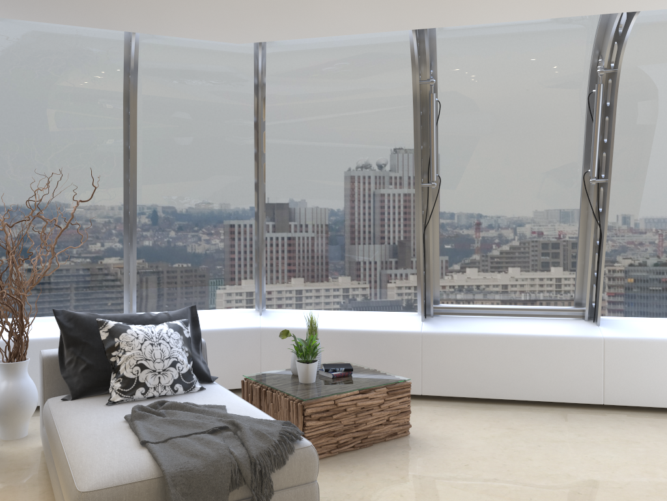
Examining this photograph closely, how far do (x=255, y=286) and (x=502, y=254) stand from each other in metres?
2.51

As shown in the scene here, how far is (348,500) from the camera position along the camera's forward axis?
10.7 ft

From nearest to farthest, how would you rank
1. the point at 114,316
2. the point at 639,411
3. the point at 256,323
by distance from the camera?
the point at 114,316 < the point at 639,411 < the point at 256,323

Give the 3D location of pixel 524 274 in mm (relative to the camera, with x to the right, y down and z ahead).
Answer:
(1795, 224, 5441)

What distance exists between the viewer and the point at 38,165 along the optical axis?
5.01 m

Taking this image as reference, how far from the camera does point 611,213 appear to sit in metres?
5.12

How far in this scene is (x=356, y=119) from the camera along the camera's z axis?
17.5ft

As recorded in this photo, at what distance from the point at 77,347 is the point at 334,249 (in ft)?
8.70

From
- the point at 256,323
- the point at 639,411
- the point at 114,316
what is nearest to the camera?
the point at 114,316

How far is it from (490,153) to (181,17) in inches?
113

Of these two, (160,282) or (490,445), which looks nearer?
(490,445)

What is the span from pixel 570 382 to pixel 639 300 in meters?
1.06

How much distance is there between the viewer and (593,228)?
497 cm

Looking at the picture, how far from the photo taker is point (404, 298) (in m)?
5.76

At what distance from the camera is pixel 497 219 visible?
17.5 feet

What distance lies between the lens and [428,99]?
4.92 m

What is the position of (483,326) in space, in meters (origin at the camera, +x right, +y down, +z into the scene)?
(1.37, 0.69, 5.26)

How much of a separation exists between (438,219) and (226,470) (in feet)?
11.1

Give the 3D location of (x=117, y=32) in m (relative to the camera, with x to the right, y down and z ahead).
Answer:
(-1.75, -1.76, 4.67)

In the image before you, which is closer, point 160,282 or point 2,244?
point 2,244

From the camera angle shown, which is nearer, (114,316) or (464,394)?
(114,316)

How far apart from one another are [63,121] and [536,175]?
4162mm

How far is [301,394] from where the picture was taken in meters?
3.88
